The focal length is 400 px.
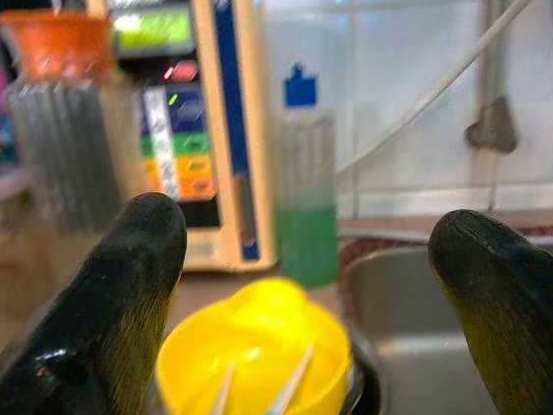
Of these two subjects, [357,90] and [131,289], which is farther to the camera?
[357,90]

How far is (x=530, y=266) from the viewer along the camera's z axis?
0.07 m

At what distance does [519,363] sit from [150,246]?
0.232 ft

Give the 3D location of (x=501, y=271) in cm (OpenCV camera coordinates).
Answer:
(4.2, 1.2, 7.3)

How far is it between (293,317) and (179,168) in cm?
17.3

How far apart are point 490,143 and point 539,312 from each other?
46.9 centimetres

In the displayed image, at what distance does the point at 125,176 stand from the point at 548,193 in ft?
1.78

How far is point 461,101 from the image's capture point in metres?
0.51

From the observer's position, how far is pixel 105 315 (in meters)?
0.06

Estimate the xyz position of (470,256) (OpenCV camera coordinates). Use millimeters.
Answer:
(42, 10, 84)

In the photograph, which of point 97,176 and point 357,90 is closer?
point 97,176

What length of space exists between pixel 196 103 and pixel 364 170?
274 mm

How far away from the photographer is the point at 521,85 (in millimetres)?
497

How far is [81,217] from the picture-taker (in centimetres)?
30.3

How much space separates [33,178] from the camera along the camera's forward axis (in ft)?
0.95

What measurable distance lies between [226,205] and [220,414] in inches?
7.45

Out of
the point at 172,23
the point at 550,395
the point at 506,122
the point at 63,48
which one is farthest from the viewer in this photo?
the point at 506,122

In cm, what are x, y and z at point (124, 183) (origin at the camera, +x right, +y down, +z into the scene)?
(-12.0, -1.9, 31.6)

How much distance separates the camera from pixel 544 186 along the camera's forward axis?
53.7 centimetres

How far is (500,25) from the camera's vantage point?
41.2 cm

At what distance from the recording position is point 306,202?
36.1cm

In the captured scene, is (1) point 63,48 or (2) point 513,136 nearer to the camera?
(1) point 63,48

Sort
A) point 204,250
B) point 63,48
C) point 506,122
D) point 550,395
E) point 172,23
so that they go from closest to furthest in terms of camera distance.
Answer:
point 550,395 < point 63,48 < point 172,23 < point 204,250 < point 506,122
